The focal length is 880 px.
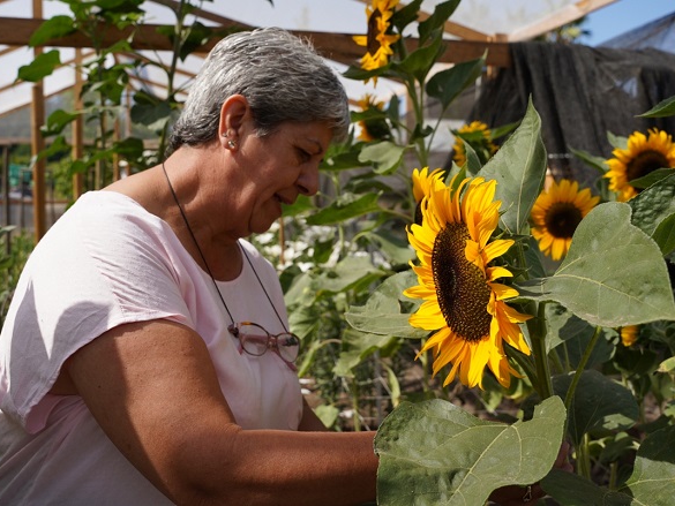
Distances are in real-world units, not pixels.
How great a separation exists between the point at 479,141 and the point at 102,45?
1262 millimetres

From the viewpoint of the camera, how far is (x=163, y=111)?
7.64 ft

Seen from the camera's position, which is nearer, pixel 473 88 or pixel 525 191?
pixel 525 191

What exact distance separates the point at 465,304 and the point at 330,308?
79.5 inches

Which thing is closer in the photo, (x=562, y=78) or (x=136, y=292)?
(x=136, y=292)

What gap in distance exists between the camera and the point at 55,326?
45.5 inches

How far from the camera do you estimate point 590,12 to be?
14.7 feet

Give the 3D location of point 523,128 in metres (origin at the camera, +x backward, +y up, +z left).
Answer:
(-0.97, 0.14, -0.21)

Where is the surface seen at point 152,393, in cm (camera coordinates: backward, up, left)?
(-107, -17, 22)

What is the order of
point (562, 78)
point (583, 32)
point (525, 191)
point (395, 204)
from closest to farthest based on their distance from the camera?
1. point (525, 191)
2. point (395, 204)
3. point (562, 78)
4. point (583, 32)

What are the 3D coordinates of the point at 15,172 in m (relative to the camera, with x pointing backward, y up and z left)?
(-12.85, 1.17, 4.68)

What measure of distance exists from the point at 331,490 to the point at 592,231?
1.48 feet

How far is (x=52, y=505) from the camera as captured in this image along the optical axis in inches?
49.5

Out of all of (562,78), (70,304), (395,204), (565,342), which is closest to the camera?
(70,304)

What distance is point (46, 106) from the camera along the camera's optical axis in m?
9.04

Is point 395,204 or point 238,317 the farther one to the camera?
point 395,204

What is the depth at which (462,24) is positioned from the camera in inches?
186

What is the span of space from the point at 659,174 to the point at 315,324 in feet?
5.18

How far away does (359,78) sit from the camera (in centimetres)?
180

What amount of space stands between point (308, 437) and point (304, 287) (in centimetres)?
140

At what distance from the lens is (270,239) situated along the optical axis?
495 centimetres

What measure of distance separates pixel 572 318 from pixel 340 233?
1769 mm

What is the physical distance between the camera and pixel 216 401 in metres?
1.09
